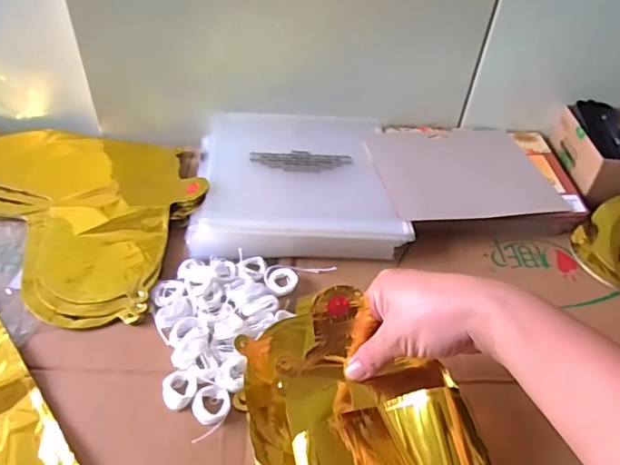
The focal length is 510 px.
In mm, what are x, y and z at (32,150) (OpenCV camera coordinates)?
(-347, -103, 638)

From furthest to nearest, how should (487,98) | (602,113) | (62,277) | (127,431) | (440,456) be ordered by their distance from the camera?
(487,98) → (602,113) → (62,277) → (127,431) → (440,456)

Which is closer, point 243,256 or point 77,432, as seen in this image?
point 77,432

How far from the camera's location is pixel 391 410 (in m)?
0.363

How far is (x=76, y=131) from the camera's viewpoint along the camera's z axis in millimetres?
684

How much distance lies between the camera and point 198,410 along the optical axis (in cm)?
38.8

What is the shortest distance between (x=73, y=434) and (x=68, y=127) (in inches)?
17.74

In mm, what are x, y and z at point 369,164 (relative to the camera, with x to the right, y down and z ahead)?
(68, -79, 596)

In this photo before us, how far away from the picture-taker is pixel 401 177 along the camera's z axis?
0.596 m

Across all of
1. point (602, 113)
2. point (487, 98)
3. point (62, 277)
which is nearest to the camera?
point (62, 277)

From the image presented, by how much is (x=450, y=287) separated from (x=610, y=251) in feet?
1.050

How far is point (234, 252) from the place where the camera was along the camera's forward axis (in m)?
0.498

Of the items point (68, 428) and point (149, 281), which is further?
point (149, 281)

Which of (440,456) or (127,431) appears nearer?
(440,456)

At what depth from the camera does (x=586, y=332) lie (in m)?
0.282

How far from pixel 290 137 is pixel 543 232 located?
30.9 cm

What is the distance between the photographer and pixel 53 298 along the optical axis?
0.453 meters

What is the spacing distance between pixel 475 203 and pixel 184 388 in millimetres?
365

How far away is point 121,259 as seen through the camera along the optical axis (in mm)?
485

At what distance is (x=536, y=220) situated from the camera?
1.867 feet

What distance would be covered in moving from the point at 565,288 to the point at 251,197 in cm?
33.0

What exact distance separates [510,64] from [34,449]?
0.704 meters

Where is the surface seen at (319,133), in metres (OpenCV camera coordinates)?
(0.012, -0.121, 0.631)
